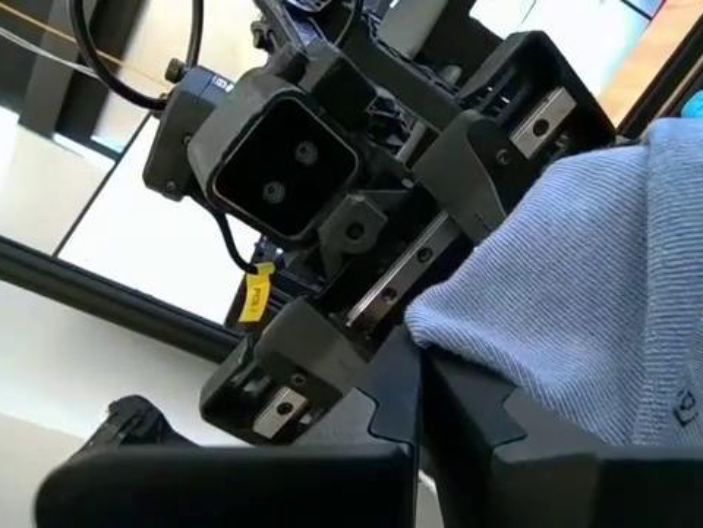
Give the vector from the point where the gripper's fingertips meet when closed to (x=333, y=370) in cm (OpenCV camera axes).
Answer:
(-2.2, 1.7, 5.3)

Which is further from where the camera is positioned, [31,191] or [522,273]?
[31,191]

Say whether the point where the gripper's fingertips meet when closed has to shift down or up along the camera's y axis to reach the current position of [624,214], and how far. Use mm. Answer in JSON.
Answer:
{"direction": "up", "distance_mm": 29}

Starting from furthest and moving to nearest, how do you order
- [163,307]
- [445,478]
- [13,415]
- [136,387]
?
1. [136,387]
2. [13,415]
3. [163,307]
4. [445,478]

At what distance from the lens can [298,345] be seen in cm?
16.2

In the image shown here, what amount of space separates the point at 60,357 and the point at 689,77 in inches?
114.61

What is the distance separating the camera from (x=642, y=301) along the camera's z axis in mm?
94

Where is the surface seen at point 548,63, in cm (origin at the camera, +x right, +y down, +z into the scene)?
(6.8, -6.9, 15.9)

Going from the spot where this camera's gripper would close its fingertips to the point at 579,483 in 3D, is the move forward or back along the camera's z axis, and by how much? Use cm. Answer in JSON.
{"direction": "back", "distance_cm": 7.0}

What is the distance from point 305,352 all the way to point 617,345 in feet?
0.323

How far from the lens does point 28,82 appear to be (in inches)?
116.78

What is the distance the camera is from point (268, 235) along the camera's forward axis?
0.173 meters

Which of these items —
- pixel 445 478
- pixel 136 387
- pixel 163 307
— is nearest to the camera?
pixel 445 478

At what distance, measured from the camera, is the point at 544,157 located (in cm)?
16.7

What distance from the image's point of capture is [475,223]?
0.148m

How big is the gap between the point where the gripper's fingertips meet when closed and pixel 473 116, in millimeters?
78

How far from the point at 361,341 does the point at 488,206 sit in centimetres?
6.3

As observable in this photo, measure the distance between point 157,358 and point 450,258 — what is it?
9.711 feet

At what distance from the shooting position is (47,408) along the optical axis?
7.717 feet

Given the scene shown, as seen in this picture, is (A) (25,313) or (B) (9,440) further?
(A) (25,313)

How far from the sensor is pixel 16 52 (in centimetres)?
290.3

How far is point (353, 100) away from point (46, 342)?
2.968 m

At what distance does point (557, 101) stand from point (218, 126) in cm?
11.8

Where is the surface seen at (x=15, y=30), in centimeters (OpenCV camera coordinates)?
(-196.7, -137.1, 285.7)

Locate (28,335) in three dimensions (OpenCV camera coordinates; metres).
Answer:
(-1.713, 0.378, 2.582)

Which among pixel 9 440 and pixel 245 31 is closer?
pixel 9 440

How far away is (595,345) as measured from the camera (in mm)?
95
